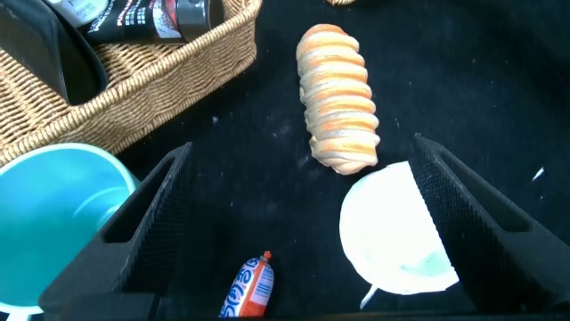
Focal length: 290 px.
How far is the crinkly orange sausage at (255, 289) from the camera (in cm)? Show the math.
True size ~ 2.7 cm
Edge pixels: (234, 280), (270, 295)
Apparent size = sqrt((270 - 234)**2 + (295 - 280)**2) = 39 px
Distance = focal length * true size / apparent size = 290 * 2.7 / 39 = 20.1 cm
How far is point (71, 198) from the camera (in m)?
0.192
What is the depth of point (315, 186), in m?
0.252
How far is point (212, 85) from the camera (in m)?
0.267
